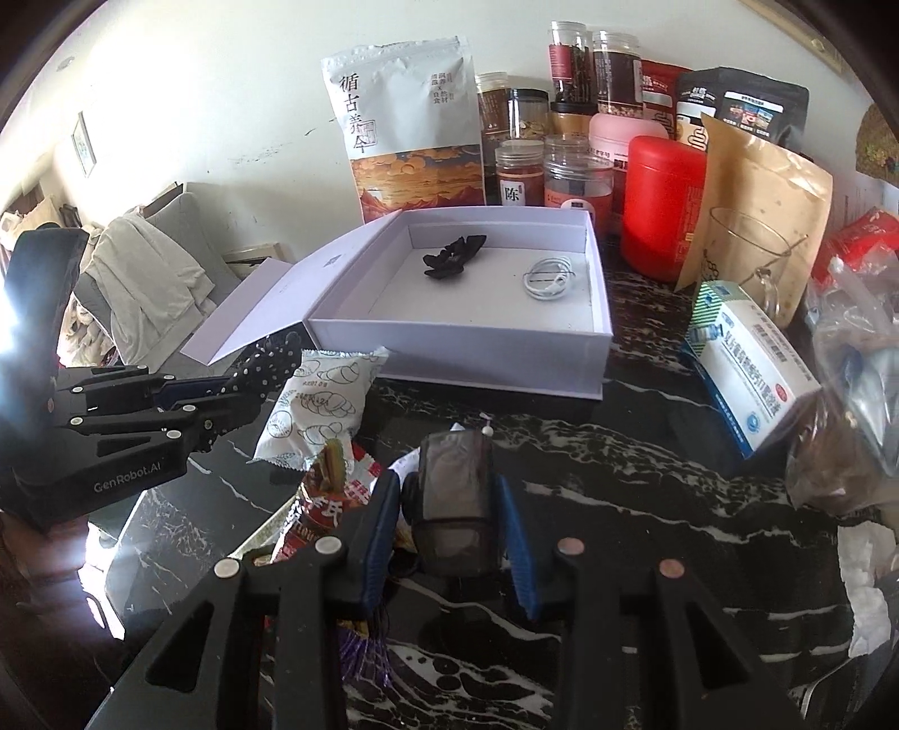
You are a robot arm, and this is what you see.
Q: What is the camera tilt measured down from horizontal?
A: 45°.
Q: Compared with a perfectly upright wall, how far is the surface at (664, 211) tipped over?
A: 1°.
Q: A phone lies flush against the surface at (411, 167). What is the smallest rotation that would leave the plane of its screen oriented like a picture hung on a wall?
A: 5°.
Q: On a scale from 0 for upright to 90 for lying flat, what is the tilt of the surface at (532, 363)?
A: 0°.
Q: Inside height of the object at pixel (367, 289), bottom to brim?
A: 6 cm.
